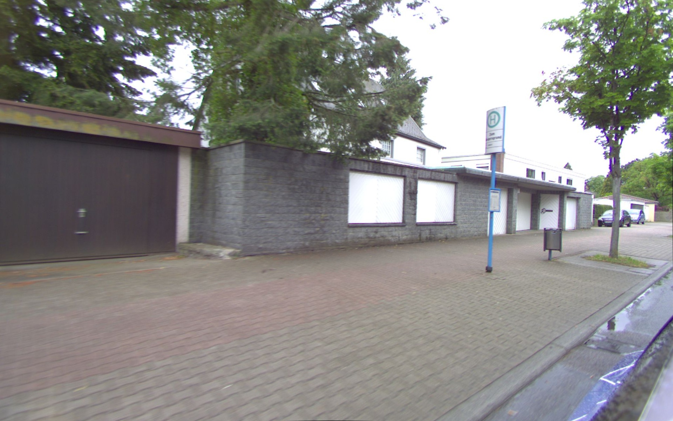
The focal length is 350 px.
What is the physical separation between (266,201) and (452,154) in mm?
33904

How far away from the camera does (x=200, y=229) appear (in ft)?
28.2

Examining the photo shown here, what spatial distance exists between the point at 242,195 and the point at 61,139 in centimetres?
357

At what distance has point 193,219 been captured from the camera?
8.45 m

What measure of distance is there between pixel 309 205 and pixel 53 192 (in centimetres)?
512

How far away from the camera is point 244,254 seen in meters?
7.32

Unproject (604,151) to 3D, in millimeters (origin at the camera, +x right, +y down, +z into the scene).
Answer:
(7926, -1530, 10111)

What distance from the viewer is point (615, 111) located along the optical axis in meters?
9.86

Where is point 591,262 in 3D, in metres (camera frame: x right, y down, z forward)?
(6.98, 1.44, 9.35)

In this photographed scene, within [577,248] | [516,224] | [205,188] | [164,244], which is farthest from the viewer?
[516,224]

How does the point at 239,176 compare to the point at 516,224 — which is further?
the point at 516,224

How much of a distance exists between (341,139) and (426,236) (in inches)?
202

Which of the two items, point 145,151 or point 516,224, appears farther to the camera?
point 516,224

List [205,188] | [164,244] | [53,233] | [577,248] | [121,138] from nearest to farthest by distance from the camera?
[53,233] < [121,138] < [164,244] < [205,188] < [577,248]

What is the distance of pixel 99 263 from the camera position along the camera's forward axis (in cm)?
682

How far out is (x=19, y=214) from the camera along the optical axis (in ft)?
20.9

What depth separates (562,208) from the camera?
2050 cm

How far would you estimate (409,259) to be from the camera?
26.4 feet

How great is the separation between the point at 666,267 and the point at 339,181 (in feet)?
29.2

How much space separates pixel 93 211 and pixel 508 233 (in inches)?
605

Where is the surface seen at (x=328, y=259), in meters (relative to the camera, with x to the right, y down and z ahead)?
(-0.08, 1.09, 7.49)

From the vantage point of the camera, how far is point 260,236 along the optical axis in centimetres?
757

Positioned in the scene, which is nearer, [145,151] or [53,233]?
[53,233]
